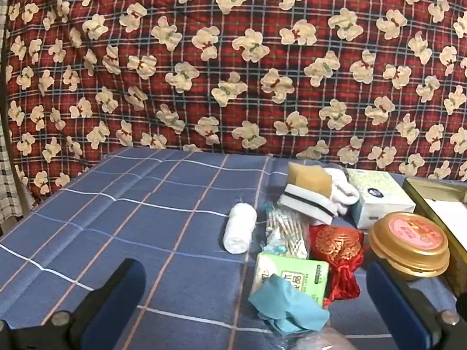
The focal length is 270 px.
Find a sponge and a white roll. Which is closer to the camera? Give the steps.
Sponge: at (309, 177), depth ≈ 36.5 cm
White roll: at (240, 227), depth ≈ 32.0 cm
Depths: 32.0 < 36.5
Answer: white roll
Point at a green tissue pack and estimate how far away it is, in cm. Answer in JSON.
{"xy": [298, 275], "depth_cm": 23.4}
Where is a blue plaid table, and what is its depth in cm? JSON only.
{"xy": [88, 236], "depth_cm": 30.3}
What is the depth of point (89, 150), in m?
0.656
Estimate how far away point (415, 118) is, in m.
0.563
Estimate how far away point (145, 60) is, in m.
0.522
